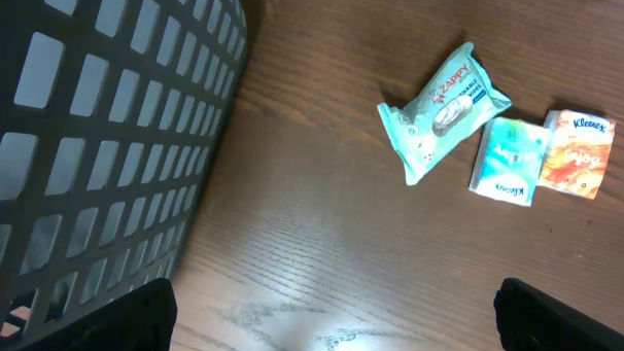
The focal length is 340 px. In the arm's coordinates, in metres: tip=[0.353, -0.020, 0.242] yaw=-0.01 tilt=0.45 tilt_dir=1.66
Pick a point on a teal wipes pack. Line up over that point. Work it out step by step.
Teal wipes pack: pixel (458, 102)
Where the gripper would land: (343, 210)
Error right in the image ~ 0.102 m
Error up in the image ~ 0.102 m
Image right, in the arm's axes = (cos(yaw), sin(yaw)) = (cos(-0.01), sin(-0.01)) = (1.000, -0.010)
Image up, in the arm's axes = (-sin(yaw), cos(yaw)) = (0.010, 1.000)
Move = error right * image right + error up * image up = 0.102 * (1.000, -0.010) + 0.102 * (0.010, 1.000) = (0.103, 0.101) m
Goal = tip + move = (0.353, -0.020) + (0.103, 0.101) = (0.456, 0.081) m
Length of the move = sqrt(0.103**2 + 0.101**2) = 0.144 m
Lined up to begin with (within 0.02 m)? 0.144 >= 0.02, so no
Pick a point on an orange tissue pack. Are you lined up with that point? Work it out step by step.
Orange tissue pack: pixel (580, 148)
Where the gripper would land: (343, 210)
Error right in the image ~ 0.212 m
Error up in the image ~ 0.062 m
Image right, in the arm's axes = (cos(yaw), sin(yaw)) = (cos(-0.01), sin(-0.01)) = (1.000, -0.010)
Image up, in the arm's axes = (-sin(yaw), cos(yaw)) = (0.010, 1.000)
Move = error right * image right + error up * image up = 0.212 * (1.000, -0.010) + 0.062 * (0.010, 1.000) = (0.213, 0.060) m
Goal = tip + move = (0.353, -0.020) + (0.213, 0.060) = (0.566, 0.040) m
Length of the move = sqrt(0.213**2 + 0.060**2) = 0.221 m
Lined up (within 0.02 m)? 0.221 >= 0.02, so no
